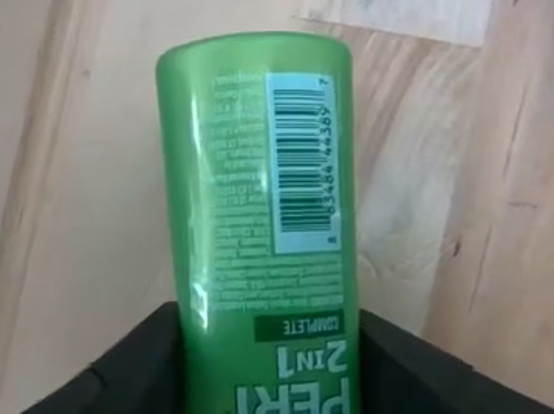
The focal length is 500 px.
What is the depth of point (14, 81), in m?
0.12
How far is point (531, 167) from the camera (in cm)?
10.5
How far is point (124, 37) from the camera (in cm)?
11.6
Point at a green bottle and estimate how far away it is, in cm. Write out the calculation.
Position in the image: (262, 251)
Opposite edges: (175, 275), (355, 269)
Size in the image = sqrt((355 - 175)**2 + (275 - 269)**2) = 180 px
Actual size ~ 3.2 cm
Distance = focal length * actual size / size in the image = 500 * 3.2 / 180 = 8.9 cm
